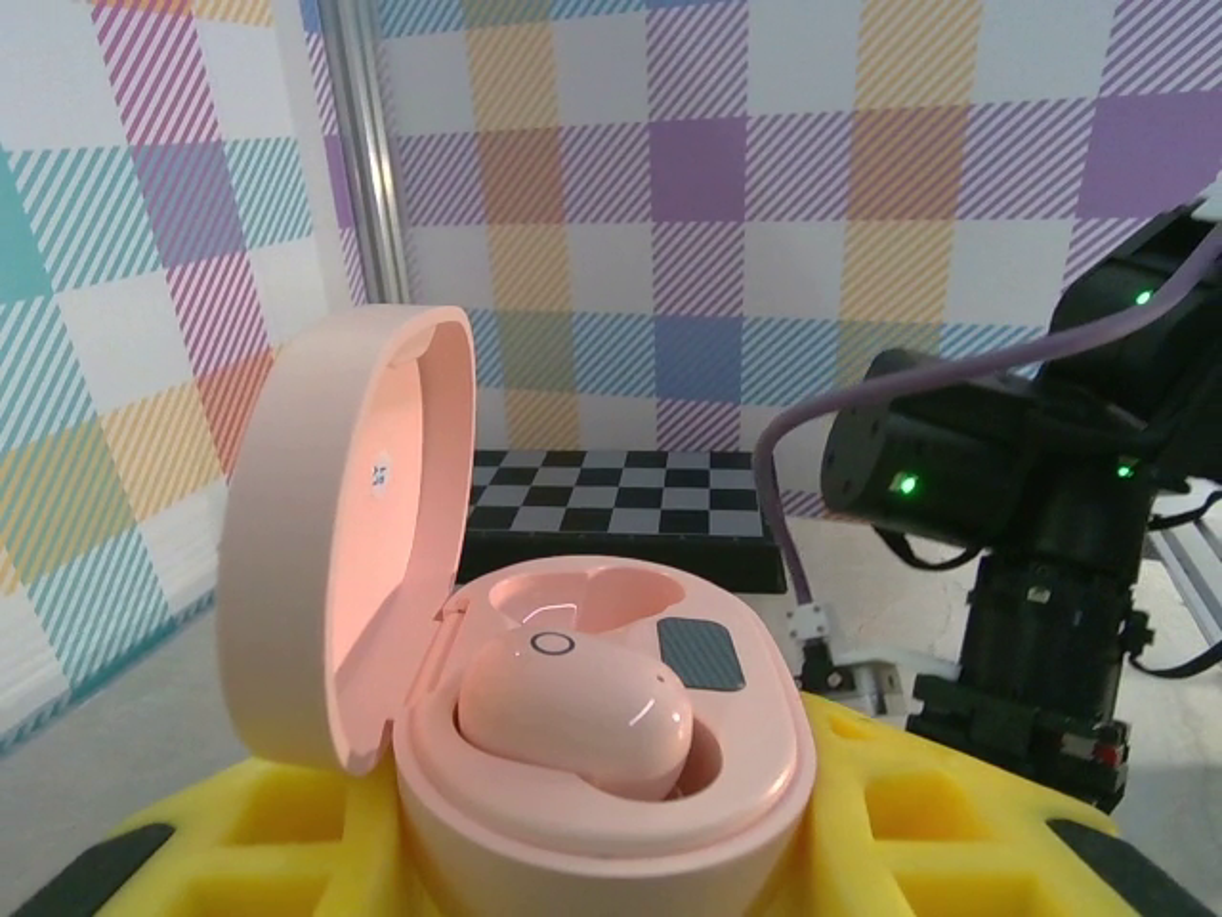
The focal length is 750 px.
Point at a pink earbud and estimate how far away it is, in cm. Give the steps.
Pixel: (569, 702)
Opposite edges: (467, 671), (691, 743)
Apparent span = √((691 − 467)² + (743 − 671)²) = 235 px
True span ≈ 2.1 cm
Distance = focal length × true span ÷ apparent span = 750 × 2.1 ÷ 235 = 6.7 cm
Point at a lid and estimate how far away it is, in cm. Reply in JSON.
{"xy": [354, 400], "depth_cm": 5.4}
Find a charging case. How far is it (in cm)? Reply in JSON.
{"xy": [350, 639], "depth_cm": 7.9}
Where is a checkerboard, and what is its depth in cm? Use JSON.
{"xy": [680, 511], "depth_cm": 61.9}
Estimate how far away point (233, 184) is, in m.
0.629
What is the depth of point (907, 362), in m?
0.284
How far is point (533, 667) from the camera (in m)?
0.066
